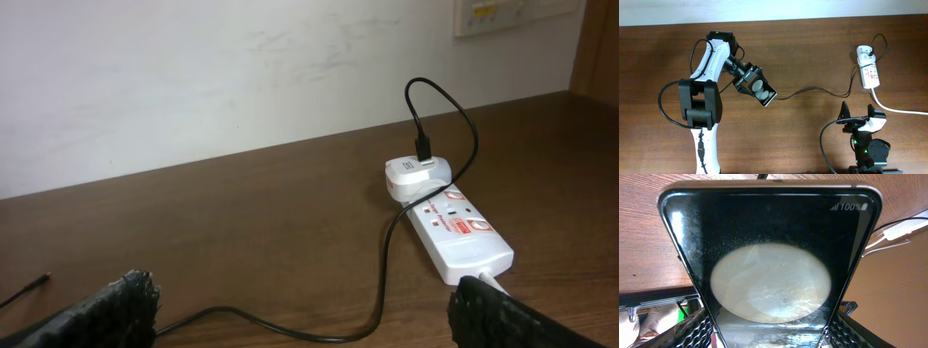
The up/down offset of the phone seen at <769, 231> from the tool axis, in the end effector's frame, is 2.2 inches up.
